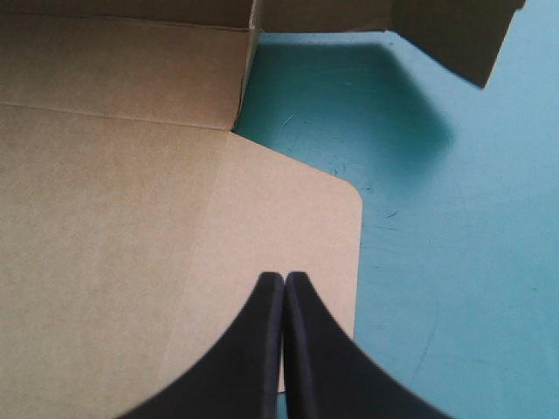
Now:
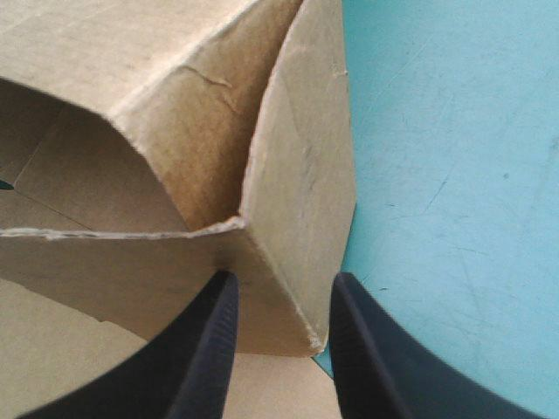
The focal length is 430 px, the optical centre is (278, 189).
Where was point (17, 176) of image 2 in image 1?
out of view
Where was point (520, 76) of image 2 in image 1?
out of view
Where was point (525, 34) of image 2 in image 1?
out of view
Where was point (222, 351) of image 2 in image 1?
on the gripper
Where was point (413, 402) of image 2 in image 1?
on the gripper
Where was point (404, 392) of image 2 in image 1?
on the gripper
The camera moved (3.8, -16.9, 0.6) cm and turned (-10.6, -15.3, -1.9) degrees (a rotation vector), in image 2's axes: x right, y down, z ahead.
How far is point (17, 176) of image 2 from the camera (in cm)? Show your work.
In image 1: out of view, so can't triangulate
Depth: about 37.7 cm
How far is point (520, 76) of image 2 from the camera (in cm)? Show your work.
In image 1: out of view, so can't triangulate
Depth: about 30.0 cm
